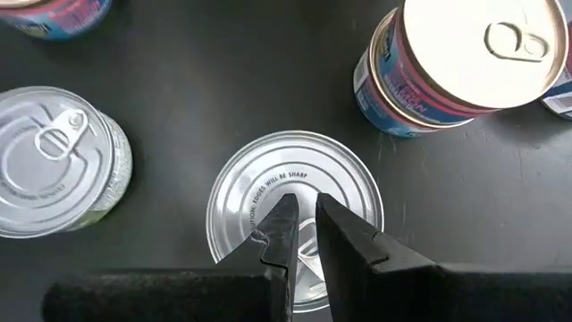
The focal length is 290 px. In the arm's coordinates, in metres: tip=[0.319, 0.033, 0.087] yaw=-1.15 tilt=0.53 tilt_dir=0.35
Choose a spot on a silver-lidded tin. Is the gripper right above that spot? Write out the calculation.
Silver-lidded tin: at (297, 162)
Where the gripper would land: (295, 208)
Gap right in the picture ≈ -0.004 m
Gap up in the picture ≈ 0.024 m
Picture right, in the arm's axes = (cos(yaw), sin(yaw)) = (cos(-1.15), sin(-1.15)) = (0.408, -0.913)
Picture up, in the arm's axes = (-sin(yaw), cos(yaw)) = (0.913, 0.408)
Move = gap right × picture right + gap up × picture up = -0.004 × (0.408, -0.913) + 0.024 × (0.913, 0.408) = (0.020, 0.013) m
New position = tip + move = (0.319, 0.033) + (0.020, 0.013) = (0.339, 0.046) m
Length of the move = √(0.020² + 0.013²) = 0.024 m
Lined up (within 0.02 m)? 0.024 ≥ 0.02, so no
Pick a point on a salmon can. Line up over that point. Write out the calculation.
Salmon can: at (471, 63)
Where the gripper would land: (295, 208)
Gap right in the picture ≈ 0.085 m
Gap up in the picture ≈ 0.073 m
Picture right, in the arm's axes = (cos(yaw), sin(yaw)) = (cos(-1.15), sin(-1.15)) = (0.408, -0.913)
Picture up, in the arm's axes = (-sin(yaw), cos(yaw)) = (0.913, 0.408)
Move = gap right × picture right + gap up × picture up = 0.085 × (0.408, -0.913) + 0.073 × (0.913, 0.408) = (0.101, -0.048) m
New position = tip + move = (0.319, 0.033) + (0.101, -0.048) = (0.420, -0.015) m
Length of the move = √(0.101² + (-0.048)²) = 0.112 m
Lined up already (within 0.02 m)? 0.112 ≥ 0.02, so no
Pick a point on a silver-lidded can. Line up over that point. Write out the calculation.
Silver-lidded can: at (66, 161)
Where the gripper would land: (295, 208)
Gap right in the picture ≈ -0.137 m
Gap up in the picture ≈ 0.027 m
Picture right, in the arm's axes = (cos(yaw), sin(yaw)) = (cos(-1.15), sin(-1.15)) = (0.408, -0.913)
Picture up, in the arm's axes = (-sin(yaw), cos(yaw)) = (0.913, 0.408)
Move = gap right × picture right + gap up × picture up = -0.137 × (0.408, -0.913) + 0.027 × (0.913, 0.408) = (-0.031, 0.136) m
New position = tip + move = (0.319, 0.033) + (-0.031, 0.136) = (0.288, 0.169) m
Length of the move = √((-0.031)² + 0.136²) = 0.139 m
Lined up already (within 0.02 m)? 0.139 ≥ 0.02, so no
